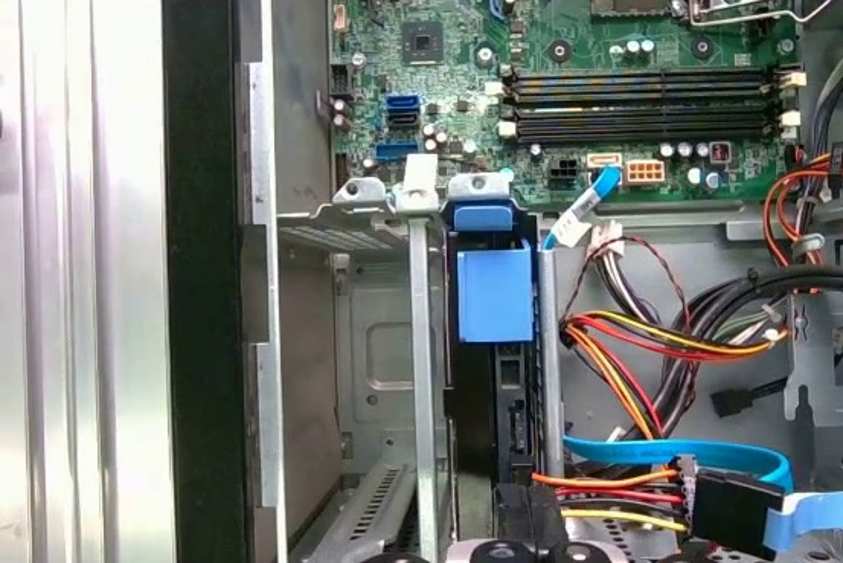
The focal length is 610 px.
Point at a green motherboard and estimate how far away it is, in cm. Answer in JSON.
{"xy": [512, 40], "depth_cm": 31.9}
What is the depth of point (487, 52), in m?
0.315
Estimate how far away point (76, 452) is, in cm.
33.5
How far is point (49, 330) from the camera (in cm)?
33.6
